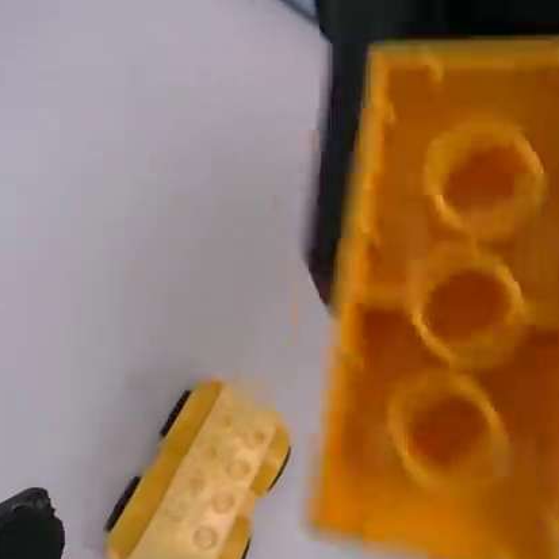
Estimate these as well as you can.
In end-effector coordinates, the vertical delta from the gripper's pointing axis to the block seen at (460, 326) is 4.2 cm up.
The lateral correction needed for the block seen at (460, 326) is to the right.
